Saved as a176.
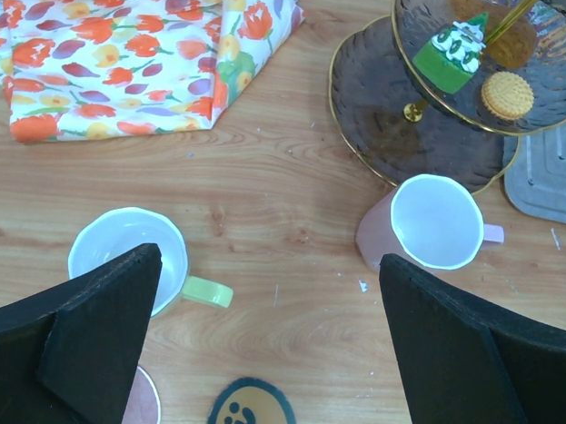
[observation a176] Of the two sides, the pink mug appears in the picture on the right.
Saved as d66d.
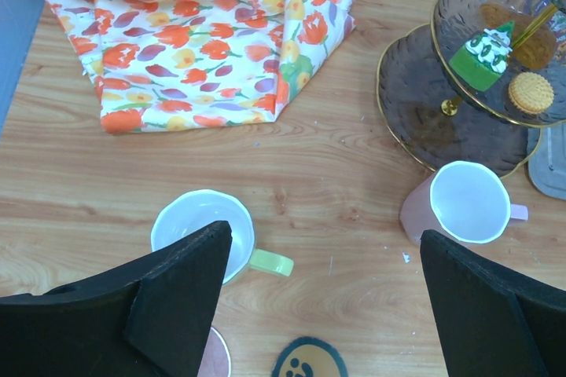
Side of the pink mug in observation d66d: right.
